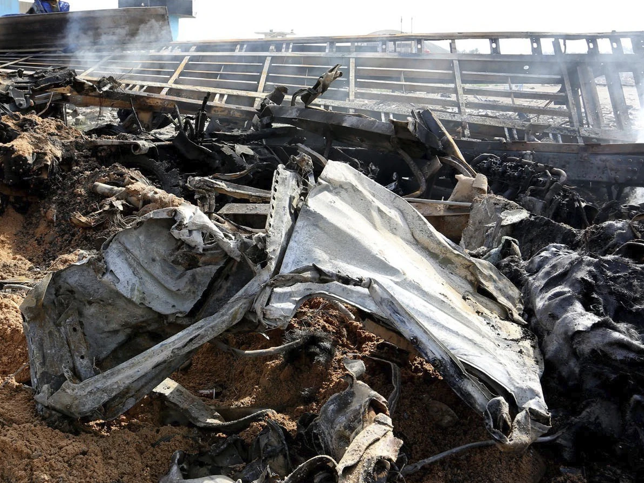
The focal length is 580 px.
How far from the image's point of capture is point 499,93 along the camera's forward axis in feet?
31.6

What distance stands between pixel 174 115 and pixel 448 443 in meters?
7.39

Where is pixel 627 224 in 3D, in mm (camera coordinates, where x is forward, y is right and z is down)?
(3769, 1882, -107)

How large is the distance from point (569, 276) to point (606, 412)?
732 mm

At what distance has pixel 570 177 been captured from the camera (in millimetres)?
7108

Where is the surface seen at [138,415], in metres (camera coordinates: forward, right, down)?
(3.09, -1.00, 0.95)

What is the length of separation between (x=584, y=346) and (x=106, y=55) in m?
12.5

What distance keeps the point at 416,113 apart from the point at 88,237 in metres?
3.76

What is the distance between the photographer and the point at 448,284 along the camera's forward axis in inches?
123

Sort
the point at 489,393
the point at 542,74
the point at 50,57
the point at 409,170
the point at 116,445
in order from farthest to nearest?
the point at 50,57
the point at 542,74
the point at 409,170
the point at 116,445
the point at 489,393

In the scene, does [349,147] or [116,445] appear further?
[349,147]

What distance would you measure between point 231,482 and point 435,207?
11.2ft

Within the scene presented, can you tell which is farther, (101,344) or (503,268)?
(503,268)

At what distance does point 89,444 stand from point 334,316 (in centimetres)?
174

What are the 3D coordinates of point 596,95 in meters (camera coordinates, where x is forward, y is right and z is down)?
(9.45, 4.28, -2.32)

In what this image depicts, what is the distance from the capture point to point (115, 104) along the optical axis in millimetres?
8866

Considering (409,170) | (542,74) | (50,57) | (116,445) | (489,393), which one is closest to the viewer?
(489,393)

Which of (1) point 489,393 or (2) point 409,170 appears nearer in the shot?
(1) point 489,393

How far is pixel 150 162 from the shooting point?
6812mm

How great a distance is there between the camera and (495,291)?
3.27 m

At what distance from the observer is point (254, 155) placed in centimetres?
678

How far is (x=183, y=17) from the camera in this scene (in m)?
32.8

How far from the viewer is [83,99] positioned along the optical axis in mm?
8815
